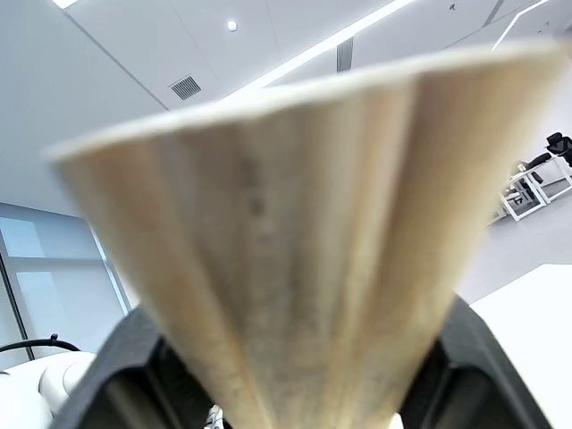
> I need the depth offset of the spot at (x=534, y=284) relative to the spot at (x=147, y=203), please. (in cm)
by 57.4 cm
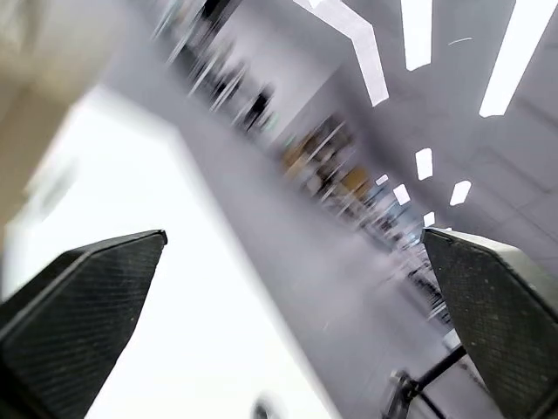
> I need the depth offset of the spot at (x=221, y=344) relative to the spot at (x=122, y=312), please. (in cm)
by 31.5 cm
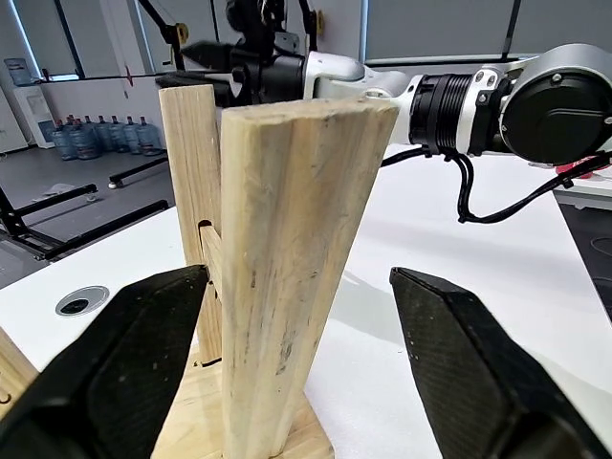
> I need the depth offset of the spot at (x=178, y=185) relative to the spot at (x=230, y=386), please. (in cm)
by 6.3 cm
